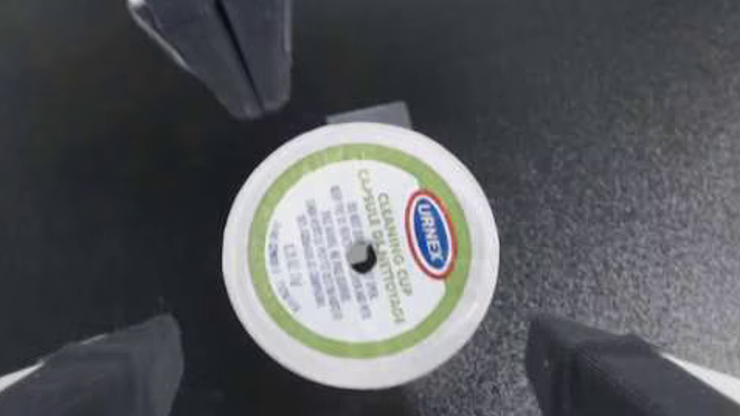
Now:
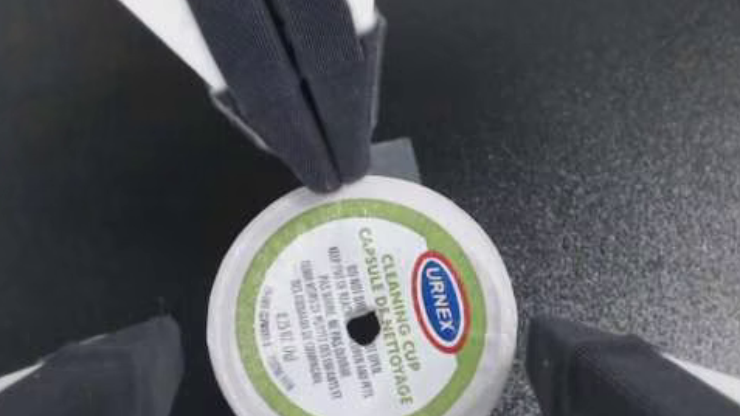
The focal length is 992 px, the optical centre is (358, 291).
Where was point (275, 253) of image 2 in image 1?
[282, 192]
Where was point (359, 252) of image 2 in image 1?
[358, 191]
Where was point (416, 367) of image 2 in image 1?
[409, 292]
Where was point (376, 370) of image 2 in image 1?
[373, 295]
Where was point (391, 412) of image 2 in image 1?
[387, 330]
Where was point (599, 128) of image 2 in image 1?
[577, 92]
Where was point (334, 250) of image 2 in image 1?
[335, 189]
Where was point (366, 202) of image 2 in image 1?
[364, 146]
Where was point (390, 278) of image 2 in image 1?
[385, 214]
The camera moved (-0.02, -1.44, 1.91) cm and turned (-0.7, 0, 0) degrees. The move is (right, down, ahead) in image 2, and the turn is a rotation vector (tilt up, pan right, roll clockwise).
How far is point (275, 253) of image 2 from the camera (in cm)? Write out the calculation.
In image 1: (282, 192)
Lens distortion: small
With the camera's turn undone = (282, 192) rotated by (0.7, 0, 0) degrees = (282, 180)
Parallax in y = 180 - 253 = -73 px
Pixels from centre = 180 - 291 = -111 px
Depth = (focal length * move down - pixels from centre * move ahead) / parallax = (992 * (-1.44) - (-111) * 1.91) / (-73) = (-1428.48 - (-212.01)) / (-73) = -1216.47 / (-73) = 16.7 cm
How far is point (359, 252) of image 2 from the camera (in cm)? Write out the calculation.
In image 1: (358, 191)
Lens distortion: small
With the camera's turn undone = (358, 191) rotated by (0.7, 0, 0) degrees = (358, 179)
Parallax in y = 179 - 252 = -73 px
Pixels from centre = 179 - 291 = -112 px
Depth = (focal length * move down - pixels from centre * move ahead) / parallax = (992 * (-1.44) - (-112) * 1.91) / (-73) = (-1428.48 - (-213.92)) / (-73) = -1214.56 / (-73) = 16.6 cm
